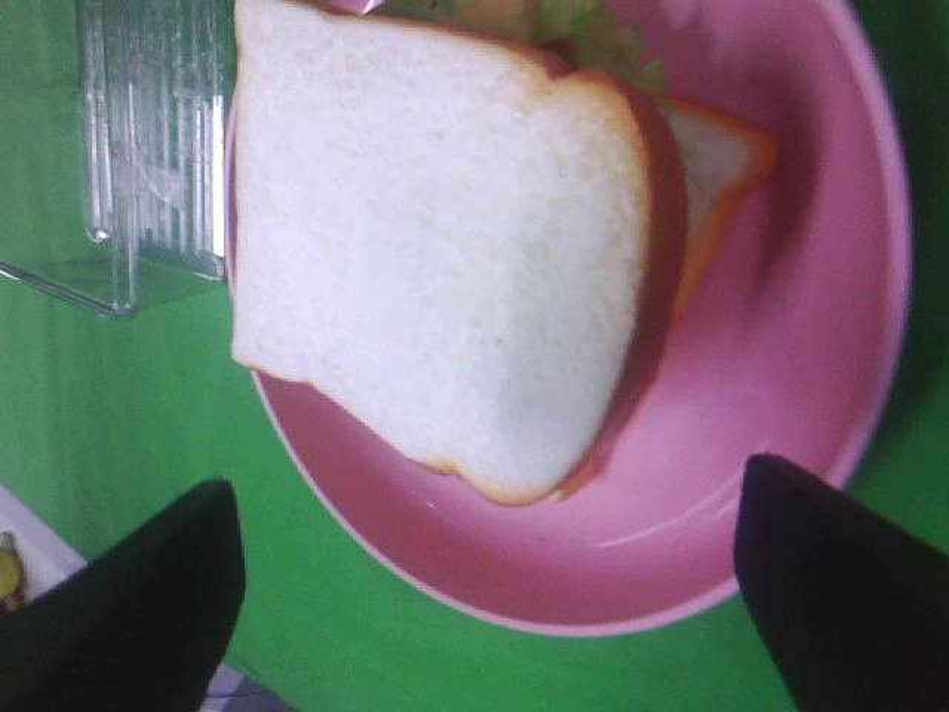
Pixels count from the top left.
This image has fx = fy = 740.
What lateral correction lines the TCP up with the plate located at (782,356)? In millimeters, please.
69 mm to the right

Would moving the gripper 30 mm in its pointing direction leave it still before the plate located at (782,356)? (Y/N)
Y

